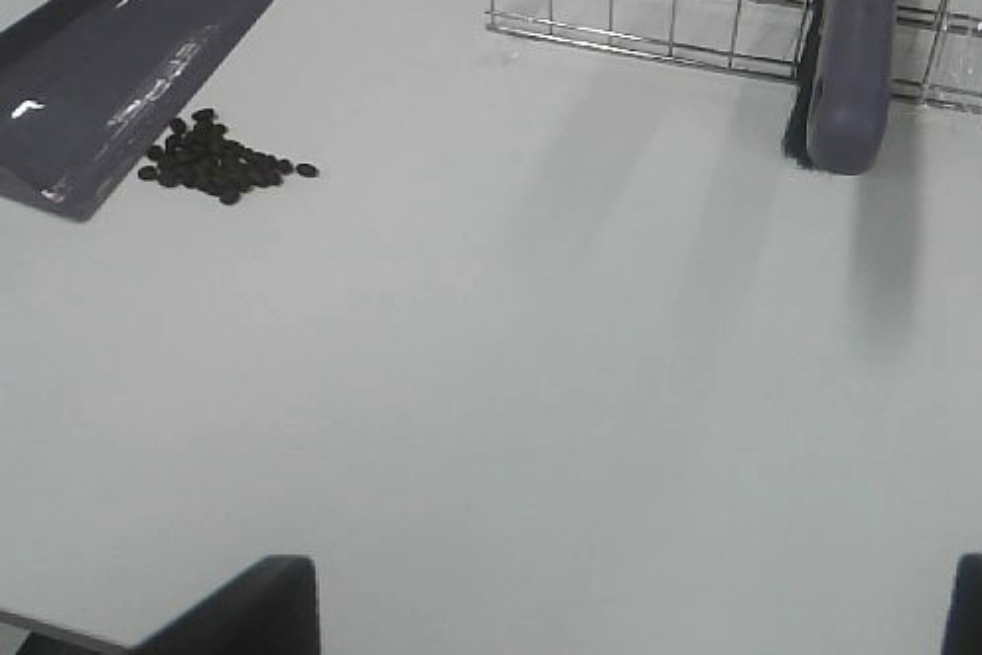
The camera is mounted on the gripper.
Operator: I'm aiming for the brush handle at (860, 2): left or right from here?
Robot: I'm going with right.
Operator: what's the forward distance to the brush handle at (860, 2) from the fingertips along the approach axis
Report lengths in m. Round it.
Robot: That'd be 0.32 m.
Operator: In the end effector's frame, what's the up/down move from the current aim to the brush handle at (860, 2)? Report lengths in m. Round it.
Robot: Should be 0.07 m up.
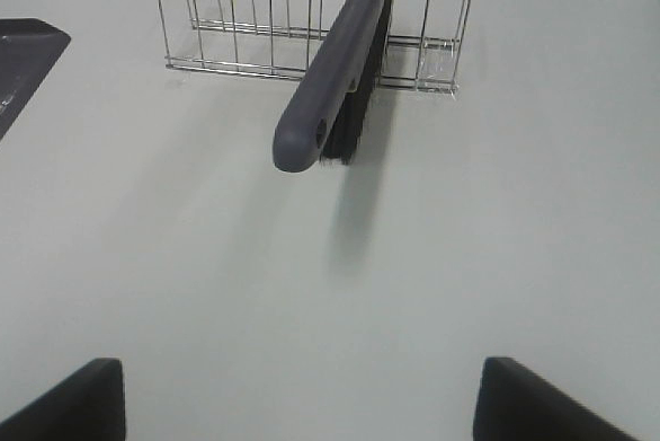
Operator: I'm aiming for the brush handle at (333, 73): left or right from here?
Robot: I'm going with right.
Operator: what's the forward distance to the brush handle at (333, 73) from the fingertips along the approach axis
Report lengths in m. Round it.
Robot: That'd be 0.29 m.
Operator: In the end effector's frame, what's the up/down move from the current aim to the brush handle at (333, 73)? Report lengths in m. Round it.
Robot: Should be 0.05 m up.
